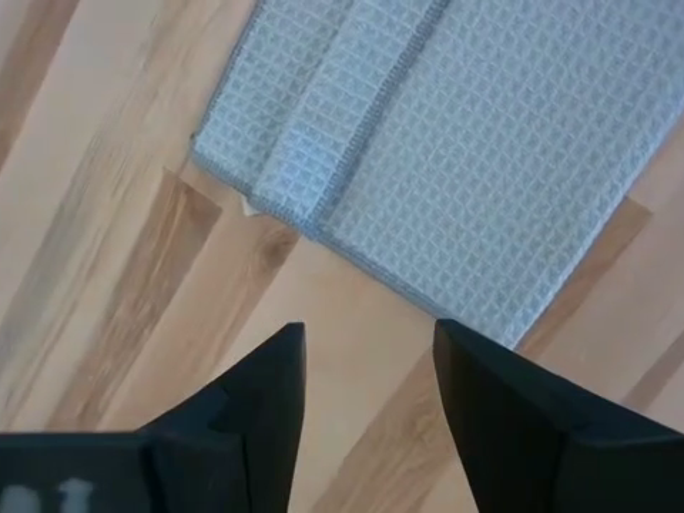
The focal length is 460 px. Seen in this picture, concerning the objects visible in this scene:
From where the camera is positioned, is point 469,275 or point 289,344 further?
point 469,275

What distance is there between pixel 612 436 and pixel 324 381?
20.4 centimetres

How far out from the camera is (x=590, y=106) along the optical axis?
0.215 meters

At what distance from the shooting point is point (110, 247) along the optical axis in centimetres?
26.2

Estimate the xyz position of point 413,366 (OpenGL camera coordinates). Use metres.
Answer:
(0.037, -0.058, -0.243)

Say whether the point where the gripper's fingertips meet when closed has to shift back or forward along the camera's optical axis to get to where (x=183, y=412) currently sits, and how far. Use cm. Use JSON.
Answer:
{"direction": "back", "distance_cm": 4.7}

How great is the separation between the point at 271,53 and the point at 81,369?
0.217m

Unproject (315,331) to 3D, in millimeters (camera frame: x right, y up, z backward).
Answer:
(-15, -40, -249)

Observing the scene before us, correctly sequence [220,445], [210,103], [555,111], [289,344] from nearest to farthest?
[220,445] → [289,344] → [555,111] → [210,103]

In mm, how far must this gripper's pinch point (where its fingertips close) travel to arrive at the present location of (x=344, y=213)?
136

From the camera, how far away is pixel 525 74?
8.60 inches

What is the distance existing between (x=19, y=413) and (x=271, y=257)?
20.2cm

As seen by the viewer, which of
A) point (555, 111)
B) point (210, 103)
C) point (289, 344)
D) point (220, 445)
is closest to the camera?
point (220, 445)

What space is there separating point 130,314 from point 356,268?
137 mm

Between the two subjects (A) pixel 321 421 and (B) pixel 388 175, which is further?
(A) pixel 321 421

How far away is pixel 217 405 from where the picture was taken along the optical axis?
6.5 cm

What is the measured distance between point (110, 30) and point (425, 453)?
11.28 inches

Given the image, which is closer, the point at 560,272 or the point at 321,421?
the point at 560,272

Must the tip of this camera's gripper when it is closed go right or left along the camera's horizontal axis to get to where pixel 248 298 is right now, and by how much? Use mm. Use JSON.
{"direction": "left", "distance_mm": 58}

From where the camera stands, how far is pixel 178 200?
25.3 centimetres

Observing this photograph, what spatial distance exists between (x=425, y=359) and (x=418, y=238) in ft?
0.208

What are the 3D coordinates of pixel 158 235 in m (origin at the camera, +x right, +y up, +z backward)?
(-0.104, 0.012, -0.257)

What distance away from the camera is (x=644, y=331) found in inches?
8.78

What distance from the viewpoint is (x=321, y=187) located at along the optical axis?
0.239 meters

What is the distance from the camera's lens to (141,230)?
0.847 ft

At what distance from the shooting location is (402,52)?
0.225 metres

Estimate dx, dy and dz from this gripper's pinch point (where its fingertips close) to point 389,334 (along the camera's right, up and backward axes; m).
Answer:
(0.019, -0.020, -0.133)
